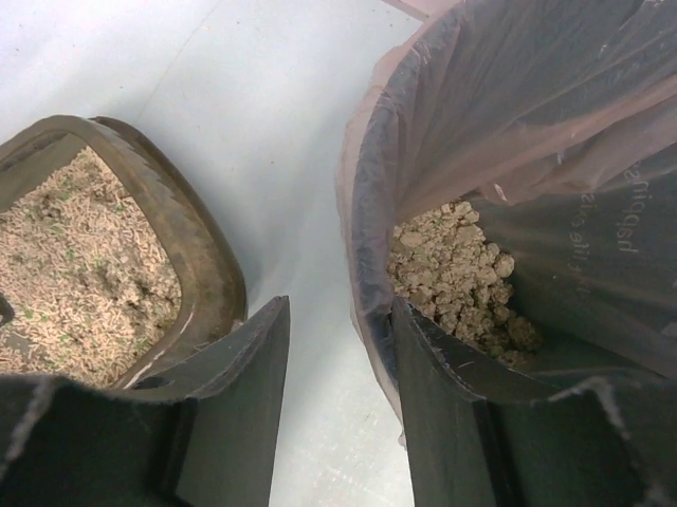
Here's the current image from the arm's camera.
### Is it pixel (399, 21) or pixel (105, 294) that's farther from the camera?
pixel (399, 21)

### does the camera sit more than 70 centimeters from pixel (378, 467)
no

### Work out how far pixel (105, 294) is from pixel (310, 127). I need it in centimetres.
~27 centimeters

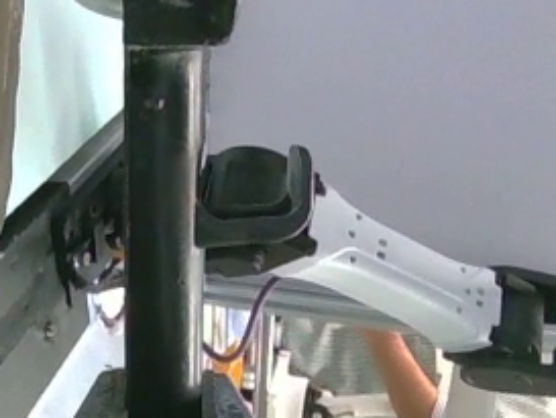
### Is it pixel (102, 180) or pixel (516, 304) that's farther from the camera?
pixel (516, 304)

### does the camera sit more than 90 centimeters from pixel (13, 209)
no

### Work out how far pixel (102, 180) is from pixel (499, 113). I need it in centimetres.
~46 centimeters

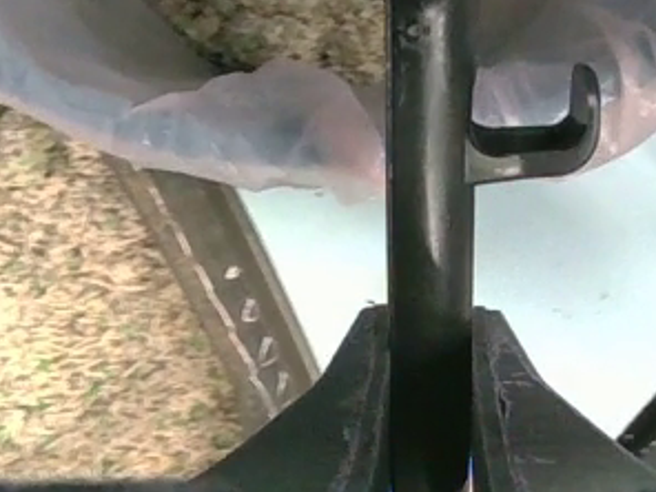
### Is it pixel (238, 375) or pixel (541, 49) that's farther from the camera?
pixel (238, 375)

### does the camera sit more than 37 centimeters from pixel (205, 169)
no

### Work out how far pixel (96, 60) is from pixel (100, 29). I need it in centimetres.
~4 centimeters

